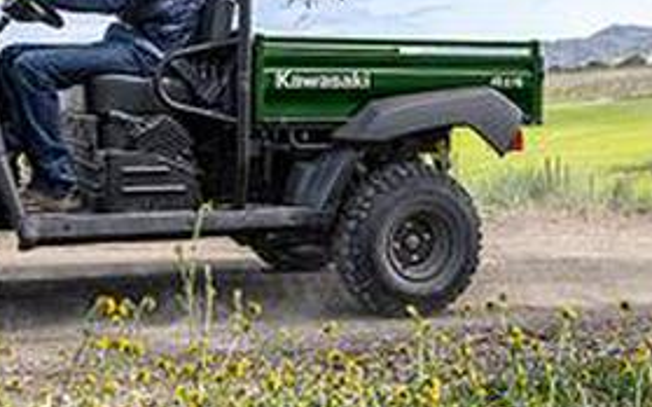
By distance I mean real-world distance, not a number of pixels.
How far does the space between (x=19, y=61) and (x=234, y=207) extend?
4.04ft

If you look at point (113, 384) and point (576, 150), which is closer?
point (113, 384)

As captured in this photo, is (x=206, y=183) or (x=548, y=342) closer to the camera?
(x=548, y=342)

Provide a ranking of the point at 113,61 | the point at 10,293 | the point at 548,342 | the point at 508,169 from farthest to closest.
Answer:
the point at 508,169, the point at 10,293, the point at 113,61, the point at 548,342

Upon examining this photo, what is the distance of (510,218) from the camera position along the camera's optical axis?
11.4 metres

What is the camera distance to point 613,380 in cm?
421

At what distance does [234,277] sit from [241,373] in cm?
437

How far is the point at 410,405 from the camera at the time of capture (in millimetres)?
3482

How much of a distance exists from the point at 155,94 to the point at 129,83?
13cm

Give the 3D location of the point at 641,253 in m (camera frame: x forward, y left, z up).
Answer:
(9.34, -2.12, -0.34)

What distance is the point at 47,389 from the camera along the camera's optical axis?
4.10 metres

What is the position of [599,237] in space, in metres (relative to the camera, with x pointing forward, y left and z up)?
(10.39, -2.05, -0.25)

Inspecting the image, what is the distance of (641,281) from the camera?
798 centimetres

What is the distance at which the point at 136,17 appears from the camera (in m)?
6.49

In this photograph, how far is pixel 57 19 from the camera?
257 inches

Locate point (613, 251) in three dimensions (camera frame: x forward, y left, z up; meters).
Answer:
(9.49, -1.96, -0.33)

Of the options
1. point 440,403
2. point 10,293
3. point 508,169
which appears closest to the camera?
point 440,403

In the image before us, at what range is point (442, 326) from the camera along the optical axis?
604 centimetres

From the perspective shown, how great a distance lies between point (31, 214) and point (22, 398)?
2072 millimetres

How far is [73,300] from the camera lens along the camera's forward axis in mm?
7437

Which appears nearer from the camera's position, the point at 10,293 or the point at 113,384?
the point at 113,384

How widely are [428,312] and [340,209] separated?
0.66 m

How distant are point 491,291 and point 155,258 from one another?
2.46m
